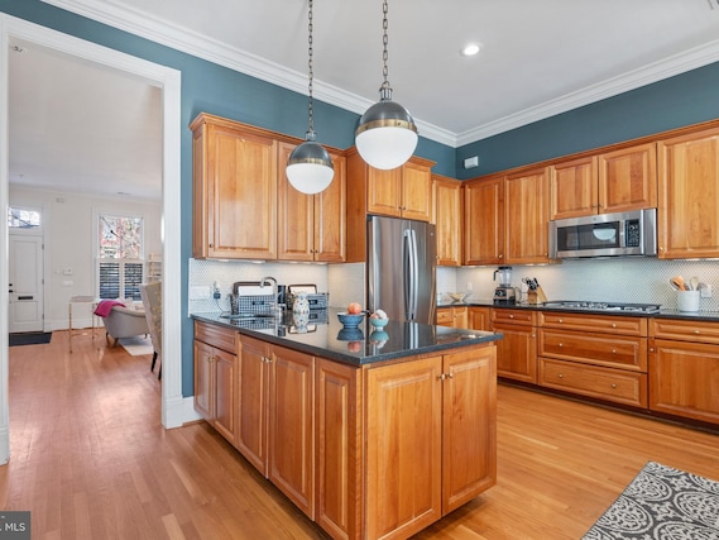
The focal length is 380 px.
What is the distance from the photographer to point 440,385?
1.73m

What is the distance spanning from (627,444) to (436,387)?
2.05 meters

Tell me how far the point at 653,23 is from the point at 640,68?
0.76 meters

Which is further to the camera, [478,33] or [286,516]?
[478,33]

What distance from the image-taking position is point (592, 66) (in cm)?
365

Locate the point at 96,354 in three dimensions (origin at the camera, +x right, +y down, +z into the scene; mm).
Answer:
(-4058, 1305, 5670)

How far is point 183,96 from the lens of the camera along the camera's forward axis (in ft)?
10.2

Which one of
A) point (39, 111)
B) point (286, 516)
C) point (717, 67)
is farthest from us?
point (39, 111)

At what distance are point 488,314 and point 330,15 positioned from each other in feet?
11.2

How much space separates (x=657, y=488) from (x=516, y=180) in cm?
325

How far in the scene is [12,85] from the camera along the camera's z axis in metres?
3.74

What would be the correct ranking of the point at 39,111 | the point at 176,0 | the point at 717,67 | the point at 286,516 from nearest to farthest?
the point at 286,516, the point at 176,0, the point at 717,67, the point at 39,111

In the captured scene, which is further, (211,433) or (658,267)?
(658,267)

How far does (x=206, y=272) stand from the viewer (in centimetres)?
320

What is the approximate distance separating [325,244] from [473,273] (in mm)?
2605

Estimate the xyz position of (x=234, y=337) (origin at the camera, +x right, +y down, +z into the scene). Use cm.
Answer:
(-81, 43, 239)

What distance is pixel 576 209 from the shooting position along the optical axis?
3987 mm

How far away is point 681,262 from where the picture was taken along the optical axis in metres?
3.58

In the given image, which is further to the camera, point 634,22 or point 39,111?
point 39,111

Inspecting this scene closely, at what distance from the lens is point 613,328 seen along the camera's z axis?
347 centimetres

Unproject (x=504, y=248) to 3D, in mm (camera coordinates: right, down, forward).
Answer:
(1747, -260, 4599)

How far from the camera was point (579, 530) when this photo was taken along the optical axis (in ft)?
5.95

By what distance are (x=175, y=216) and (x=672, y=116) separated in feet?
15.1
